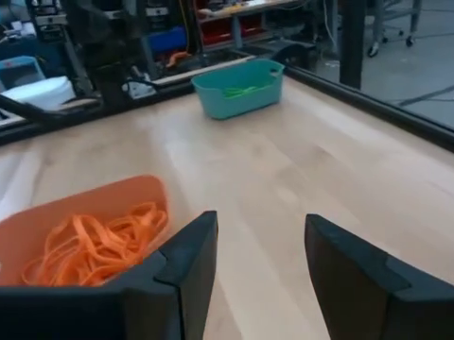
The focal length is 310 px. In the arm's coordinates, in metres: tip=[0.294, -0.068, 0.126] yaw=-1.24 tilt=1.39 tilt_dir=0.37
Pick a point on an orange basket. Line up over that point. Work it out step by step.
Orange basket: pixel (11, 246)
Going straight down, the gripper lands: below the image
Offset right in the image ~ -0.236 m
Offset up in the image ~ 0.116 m
Image right, in the arm's axes = (cos(yaw), sin(yaw)) = (cos(-1.24), sin(-1.24)) = (0.325, -0.946)
Image up, in the arm's axes = (-sin(yaw), cos(yaw)) = (0.946, 0.325)
Move = offset right * image right + offset up * image up = -0.236 * (0.325, -0.946) + 0.116 * (0.946, 0.325) = (0.033, 0.261) m
Goal = tip + move = (0.294, -0.068) + (0.033, 0.261) = (0.327, 0.193) m
Length of the move = sqrt(0.033**2 + 0.261**2) = 0.263 m
Lined up before the move (within 0.02 m)? 0.263 >= 0.02, so no
